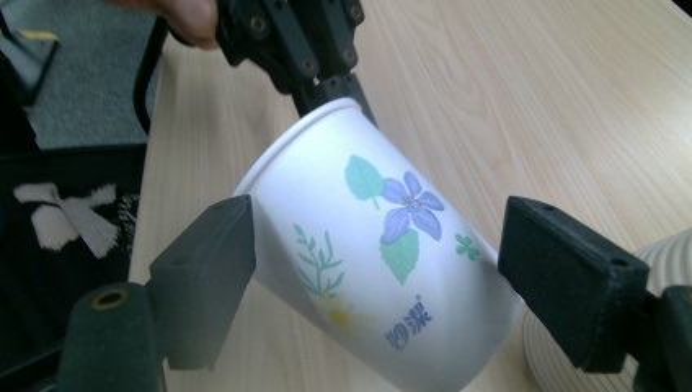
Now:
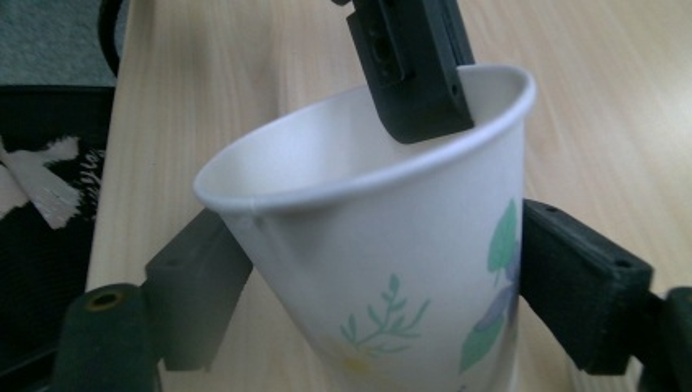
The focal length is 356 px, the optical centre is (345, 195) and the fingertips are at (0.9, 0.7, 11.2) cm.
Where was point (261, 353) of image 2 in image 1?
[261, 341]
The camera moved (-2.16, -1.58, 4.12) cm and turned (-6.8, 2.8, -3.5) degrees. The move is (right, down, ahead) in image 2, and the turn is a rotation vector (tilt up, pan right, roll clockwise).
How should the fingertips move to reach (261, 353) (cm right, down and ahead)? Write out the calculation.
Match in image 1: (261, 341)
Lens distortion: small
Without the rotation = (261, 341) rotated by (6.8, -2.8, 3.5) degrees = (239, 290)
Disparity in y = 290 - 353 = -63 px
Pixels from centre = 290 - 195 = 95 px
Depth = (focal length * move down - pixels from centre * move ahead) / disparity = (356 * (-1.58) - 95 * 4.12) / (-63) = (-562.48 - 391.4) / (-63) = -953.88 / (-63) = 15.1 cm
Right of the camera = (x - centre x) * depth / focal length = (261 - 345) * 15.1 / 356 = -3.6 cm
Down from the camera = (y - centre y) * depth / focal length = (353 - 195) * 15.1 / 356 = 6.7 cm
From the fingertips = (right, down, depth) - fingertips = (-3.6, 6.7, 15.1) - (0.9, 0.7, 11.2) = (-4.5, 6.0, 3.9) cm
Between the fingers? no
